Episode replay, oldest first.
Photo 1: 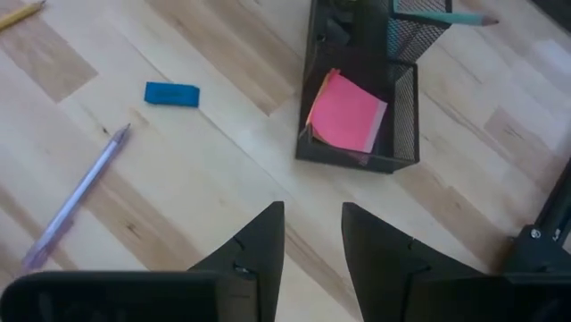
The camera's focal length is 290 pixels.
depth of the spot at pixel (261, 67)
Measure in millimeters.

311

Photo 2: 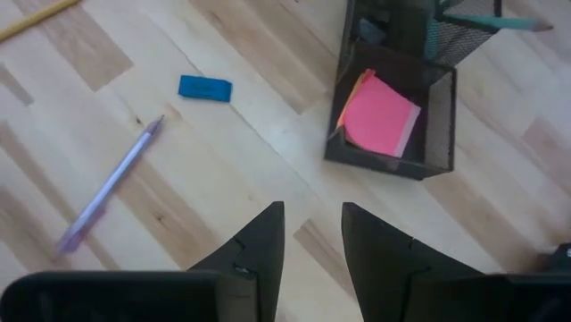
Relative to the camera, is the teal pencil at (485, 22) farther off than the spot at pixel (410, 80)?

no

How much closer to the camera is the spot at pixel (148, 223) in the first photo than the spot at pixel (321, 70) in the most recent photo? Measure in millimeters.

54

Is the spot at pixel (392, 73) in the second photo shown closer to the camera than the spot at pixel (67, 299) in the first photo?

no

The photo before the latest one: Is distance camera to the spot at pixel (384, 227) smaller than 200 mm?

yes

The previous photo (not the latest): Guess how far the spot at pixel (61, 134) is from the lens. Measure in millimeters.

262

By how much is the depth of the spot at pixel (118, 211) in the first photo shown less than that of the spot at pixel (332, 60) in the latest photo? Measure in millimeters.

60

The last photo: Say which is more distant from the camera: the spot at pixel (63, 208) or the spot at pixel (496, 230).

spot at pixel (496, 230)

